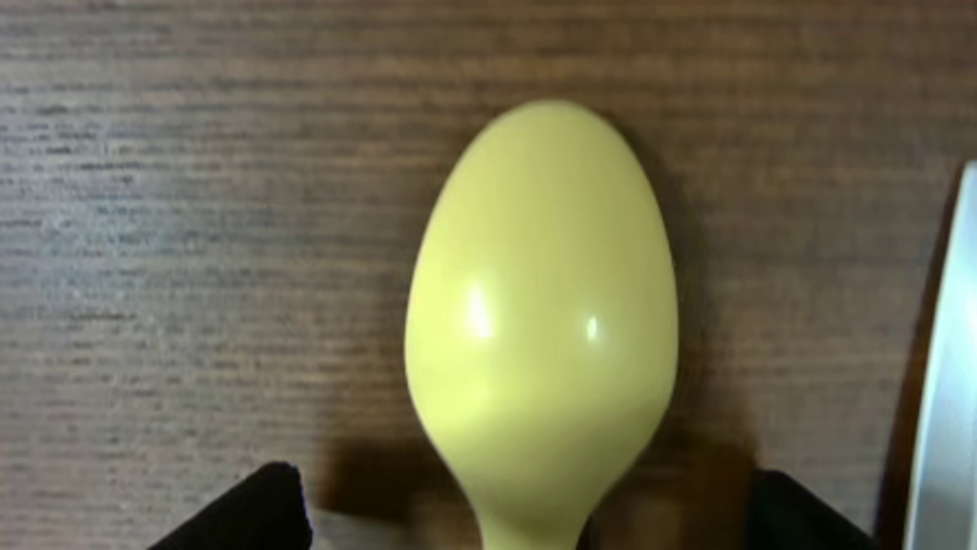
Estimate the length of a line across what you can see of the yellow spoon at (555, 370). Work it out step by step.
Physical span ≈ 3.3 cm
Endpoints: (408, 370), (674, 370)
Span in pixels = 674 - 408 = 266 px
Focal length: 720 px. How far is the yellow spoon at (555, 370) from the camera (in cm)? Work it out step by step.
Depth = focal length · physical span / span in pixels = 720 · 3.3 / 266 = 8.9 cm
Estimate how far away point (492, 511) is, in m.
0.090
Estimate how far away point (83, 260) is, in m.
0.101
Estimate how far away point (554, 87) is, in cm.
9.5
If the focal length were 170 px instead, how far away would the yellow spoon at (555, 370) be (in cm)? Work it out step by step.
Depth = focal length · physical span / span in pixels = 170 · 3.3 / 266 = 2.1 cm
